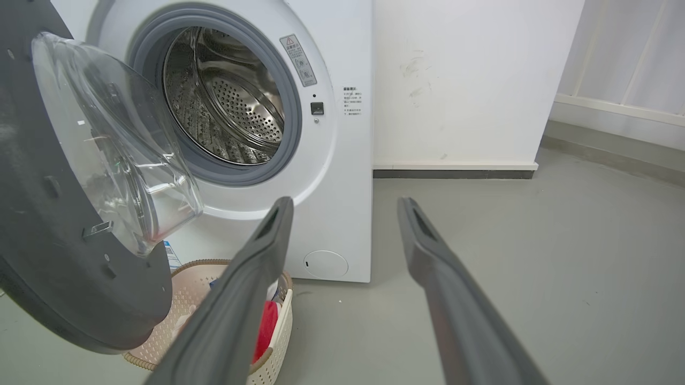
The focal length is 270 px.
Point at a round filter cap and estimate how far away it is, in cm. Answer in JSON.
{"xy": [326, 263], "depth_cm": 66.9}
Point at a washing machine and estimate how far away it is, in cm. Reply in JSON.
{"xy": [332, 187], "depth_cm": 53.7}
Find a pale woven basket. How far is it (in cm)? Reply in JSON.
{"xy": [282, 322], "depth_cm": 47.8}
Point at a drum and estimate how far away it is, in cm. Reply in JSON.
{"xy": [225, 107], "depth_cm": 88.4}
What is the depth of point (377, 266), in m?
0.772
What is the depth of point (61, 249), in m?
0.187
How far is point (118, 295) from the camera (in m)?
0.234
